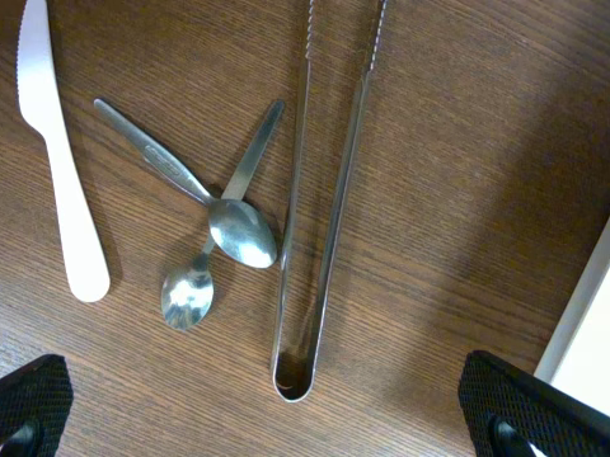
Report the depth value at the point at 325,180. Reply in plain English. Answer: The estimated depth of the point at 325,180 from the camera is 9.3 in.
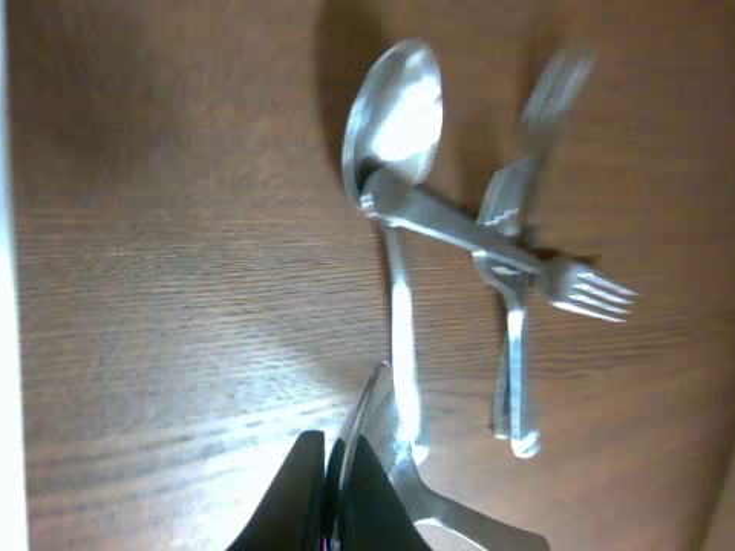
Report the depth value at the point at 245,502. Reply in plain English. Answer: The estimated depth of the point at 245,502 from the camera is 8.2 in.
